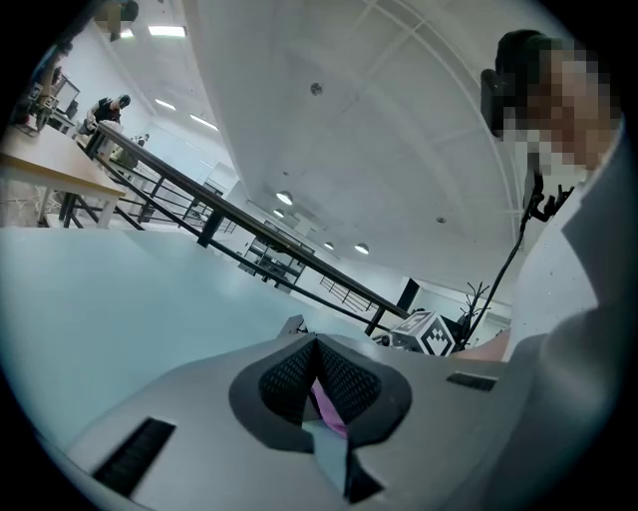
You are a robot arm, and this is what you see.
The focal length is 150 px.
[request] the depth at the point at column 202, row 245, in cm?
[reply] Roughly 72.7 cm from the viewpoint.
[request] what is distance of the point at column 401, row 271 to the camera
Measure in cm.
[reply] It's 539.7 cm away.
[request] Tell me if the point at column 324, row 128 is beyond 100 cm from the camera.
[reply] yes
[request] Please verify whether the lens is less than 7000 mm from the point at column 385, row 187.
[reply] yes
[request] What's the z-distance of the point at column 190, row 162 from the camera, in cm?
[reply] Looks like 361.0 cm.
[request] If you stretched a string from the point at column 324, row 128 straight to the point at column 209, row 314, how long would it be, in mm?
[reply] About 3477 mm apart.
